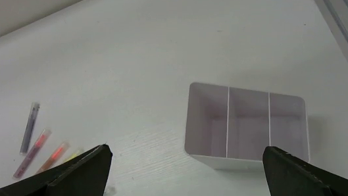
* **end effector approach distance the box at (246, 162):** 8.0 centimetres
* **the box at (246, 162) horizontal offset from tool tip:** Right 7.3 centimetres
